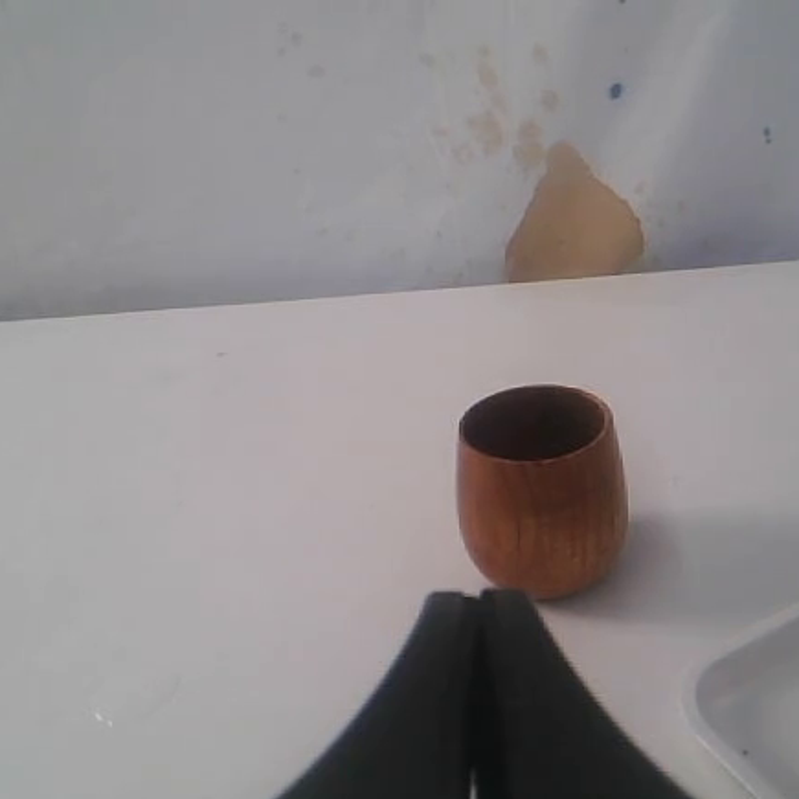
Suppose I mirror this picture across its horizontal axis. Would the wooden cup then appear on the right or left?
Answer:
right
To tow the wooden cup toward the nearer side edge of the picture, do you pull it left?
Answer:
no
